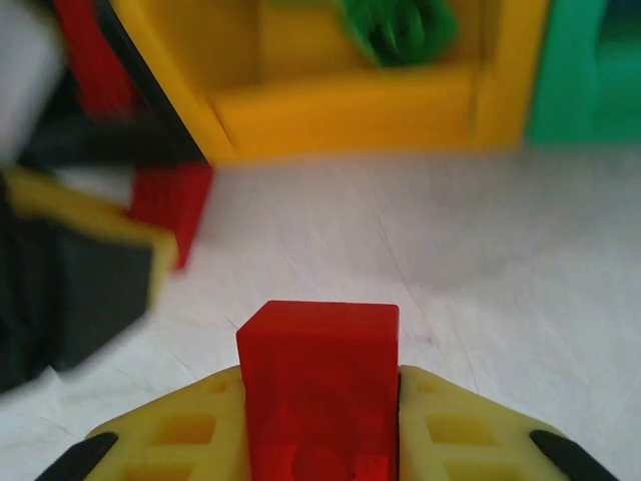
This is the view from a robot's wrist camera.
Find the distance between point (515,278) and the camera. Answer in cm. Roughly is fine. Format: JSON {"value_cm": 16}
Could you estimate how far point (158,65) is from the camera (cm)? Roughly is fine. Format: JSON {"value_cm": 14}
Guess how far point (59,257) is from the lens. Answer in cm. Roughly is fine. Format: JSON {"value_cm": 13}
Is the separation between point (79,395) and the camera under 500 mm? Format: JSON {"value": true}
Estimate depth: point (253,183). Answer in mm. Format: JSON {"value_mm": 199}
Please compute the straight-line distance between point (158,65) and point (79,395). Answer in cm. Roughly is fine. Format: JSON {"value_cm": 21}
